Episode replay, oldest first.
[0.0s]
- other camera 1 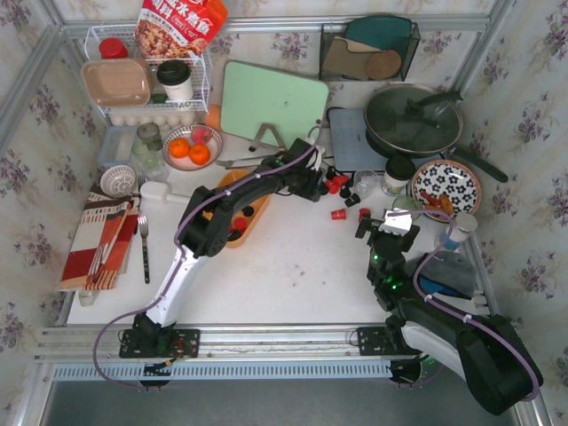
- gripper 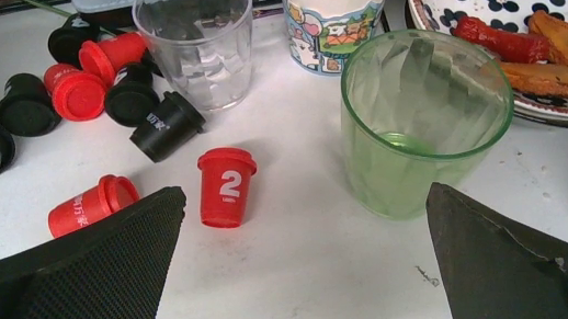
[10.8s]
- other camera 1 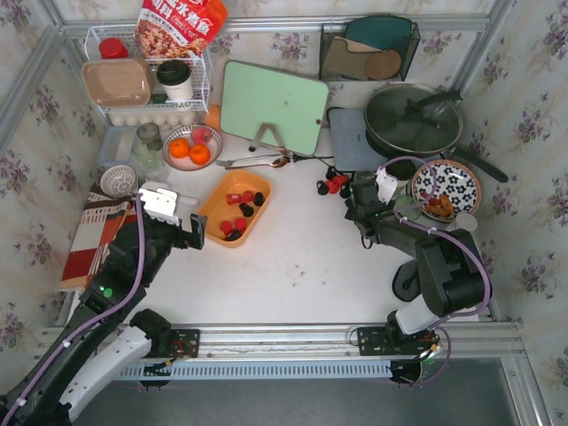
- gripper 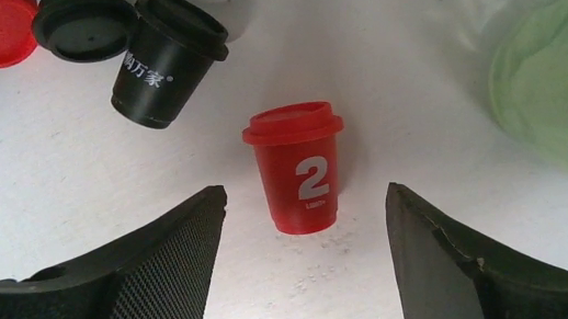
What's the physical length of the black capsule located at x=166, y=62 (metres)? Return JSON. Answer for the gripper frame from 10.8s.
{"result_m": 0.048}
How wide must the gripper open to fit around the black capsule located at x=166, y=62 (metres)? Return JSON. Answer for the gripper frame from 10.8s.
{"result_m": 0.028}
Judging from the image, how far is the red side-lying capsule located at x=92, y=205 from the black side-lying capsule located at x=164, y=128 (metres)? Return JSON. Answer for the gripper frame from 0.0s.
{"result_m": 0.065}
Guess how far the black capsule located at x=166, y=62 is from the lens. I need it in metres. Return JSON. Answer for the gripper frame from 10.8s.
{"result_m": 0.149}
